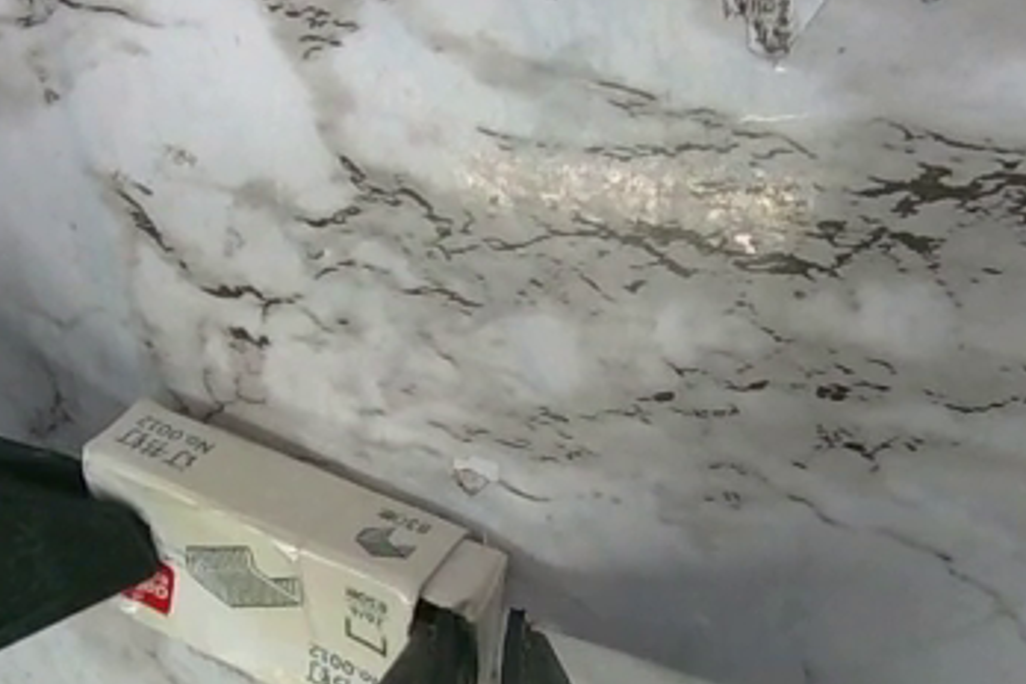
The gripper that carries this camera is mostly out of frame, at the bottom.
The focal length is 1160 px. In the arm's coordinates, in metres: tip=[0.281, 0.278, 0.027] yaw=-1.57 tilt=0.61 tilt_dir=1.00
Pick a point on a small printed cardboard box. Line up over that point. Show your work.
Small printed cardboard box: at (296, 576)
Spot straight below the gripper: (511, 624)
Offset right in the image ≈ -0.027 m
Offset up in the image ≈ 0.004 m
Image right, in the arm's axes = (cos(yaw), sin(yaw)) = (cos(-1.57), sin(-1.57)) = (0.001, -1.000)
Image up, in the arm's axes = (-sin(yaw), cos(yaw)) = (1.000, 0.001)
Move = offset right · image right + offset up · image up = -0.027 · (0.001, -1.000) + 0.004 · (1.000, 0.001) = (0.004, 0.027) m
Goal = tip + move = (0.281, 0.278) + (0.004, 0.027) = (0.285, 0.305) m
Length of the move = √(0.004² + 0.027²) = 0.027 m
Lined up to begin with (within 0.02 m)? 0.027 ≥ 0.02, so no
